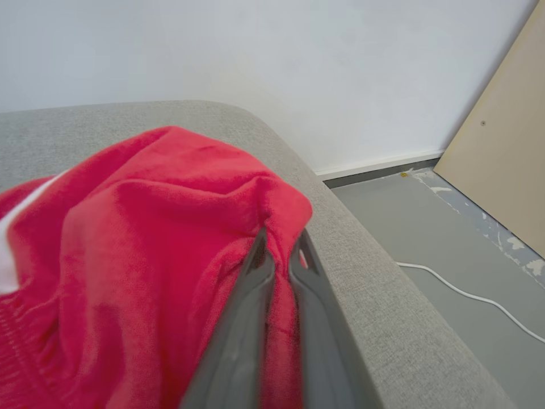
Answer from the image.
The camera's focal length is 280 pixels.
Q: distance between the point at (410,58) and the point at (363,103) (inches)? 5
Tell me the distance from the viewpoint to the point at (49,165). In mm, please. 211
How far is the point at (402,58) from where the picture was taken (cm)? 56
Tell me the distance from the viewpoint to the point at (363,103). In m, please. 0.60
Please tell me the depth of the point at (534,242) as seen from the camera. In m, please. 0.66
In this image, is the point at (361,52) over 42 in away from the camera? No
